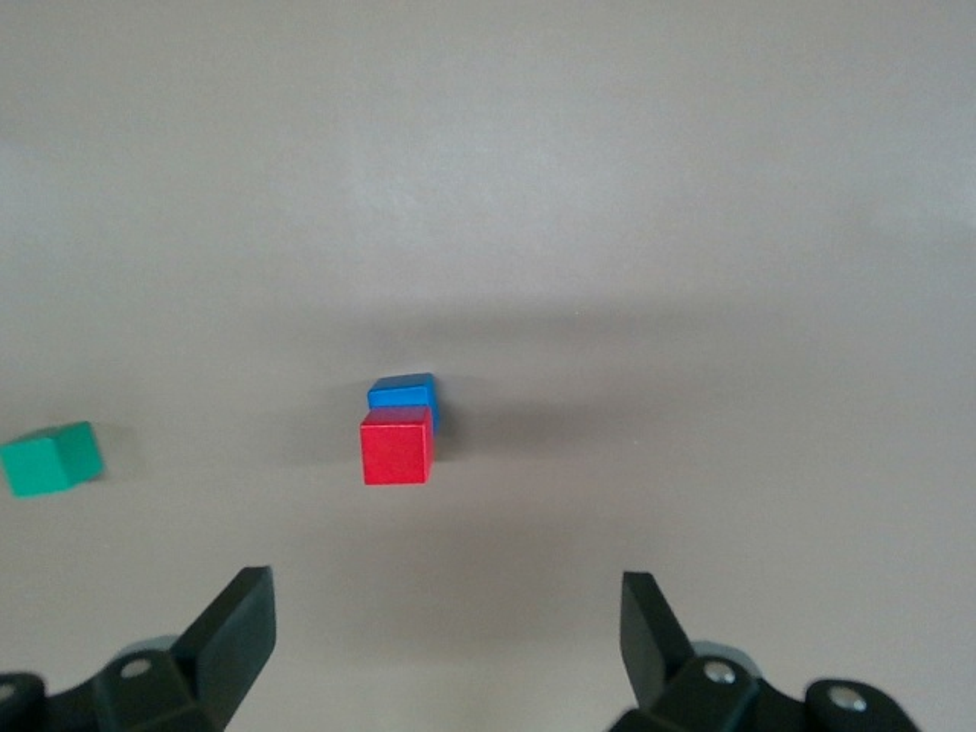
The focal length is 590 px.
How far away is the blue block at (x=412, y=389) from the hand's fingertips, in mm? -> approx. 335 millimeters
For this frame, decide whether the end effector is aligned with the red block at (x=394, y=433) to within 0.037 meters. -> no
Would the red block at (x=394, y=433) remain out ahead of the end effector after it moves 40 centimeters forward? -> no
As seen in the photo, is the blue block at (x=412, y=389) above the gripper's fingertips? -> yes
